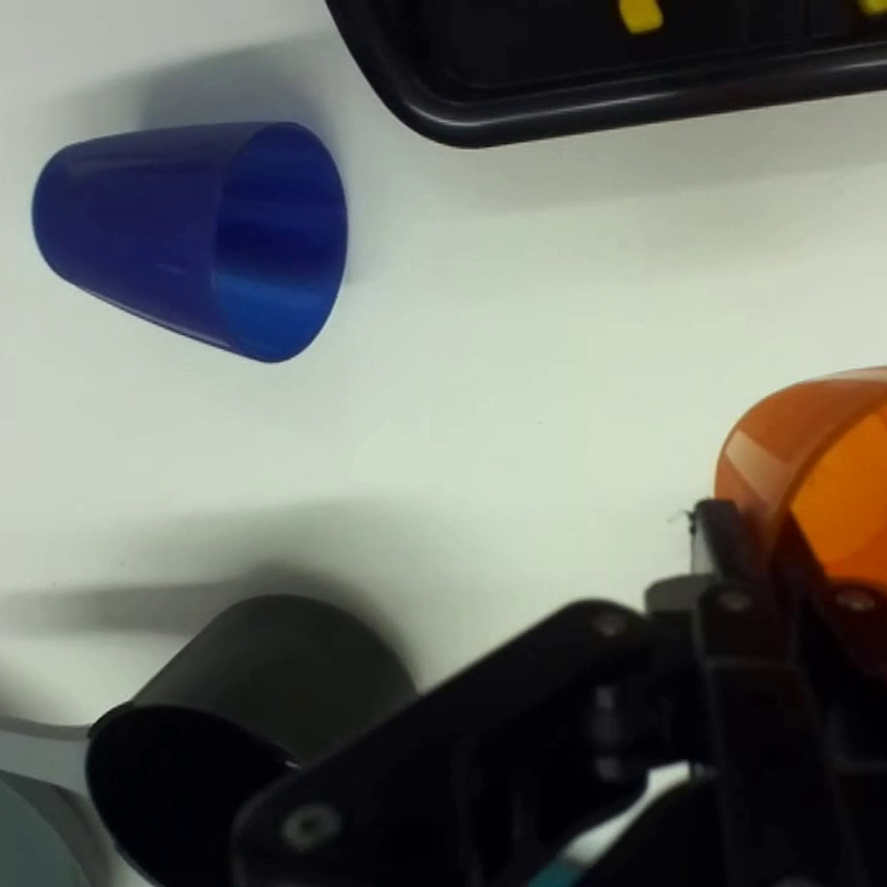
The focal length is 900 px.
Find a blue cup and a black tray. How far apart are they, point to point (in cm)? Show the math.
Blue cup: pixel (192, 213), depth ~ 26.4 cm
Black tray: pixel (494, 72), depth ~ 29.9 cm
Gap across the image ~ 10.2 cm
Depth gap = 29.9 - 26.4 = 3.5 cm
Total distance = sqrt(gap across the image**2 + depth gap**2) = sqrt(10.2**2 + 3.5**2) = 10.8 cm
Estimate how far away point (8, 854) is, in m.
0.50
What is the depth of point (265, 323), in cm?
31.0
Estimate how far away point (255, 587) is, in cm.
40.4
